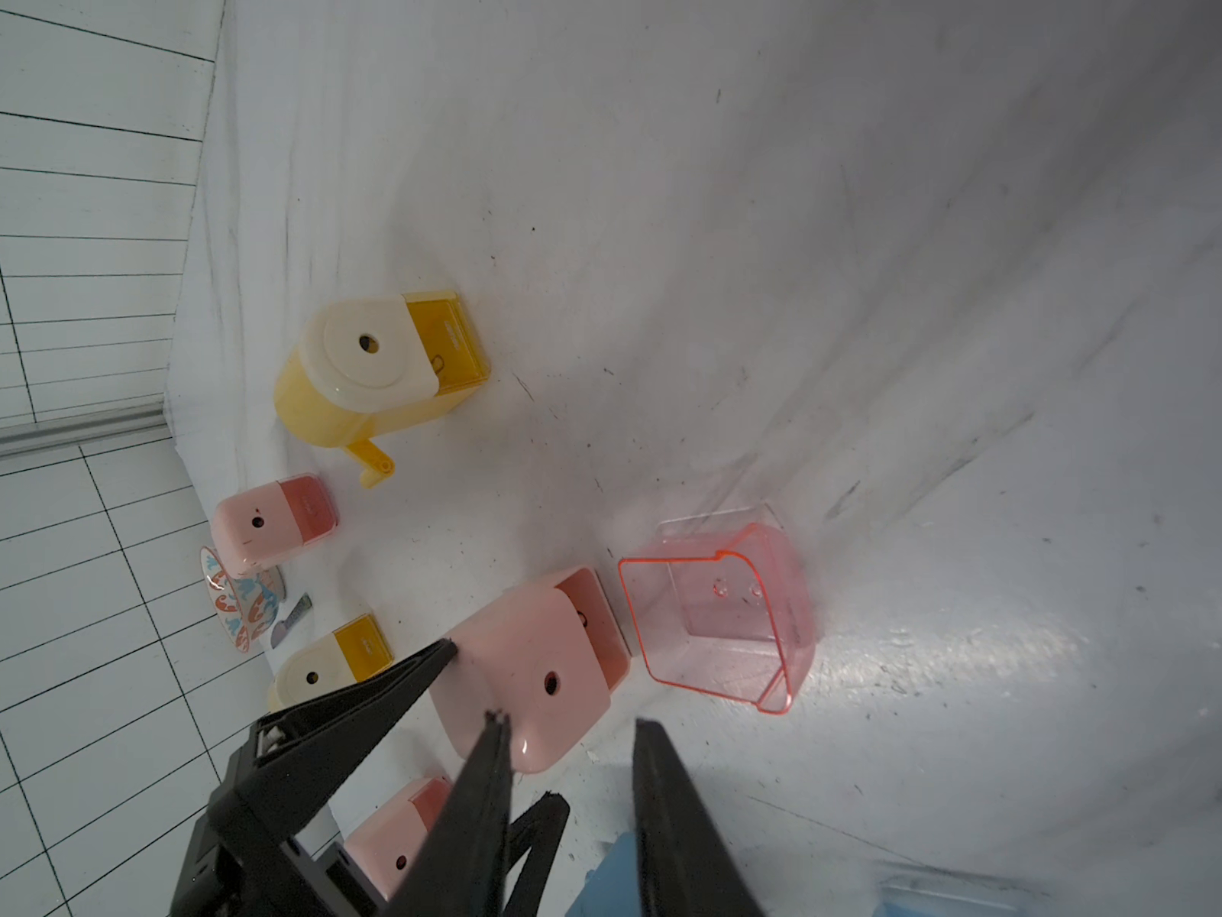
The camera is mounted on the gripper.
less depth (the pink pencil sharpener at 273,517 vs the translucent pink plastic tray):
the translucent pink plastic tray
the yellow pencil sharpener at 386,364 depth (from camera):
22.4 centimetres
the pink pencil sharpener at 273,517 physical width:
5.8 centimetres
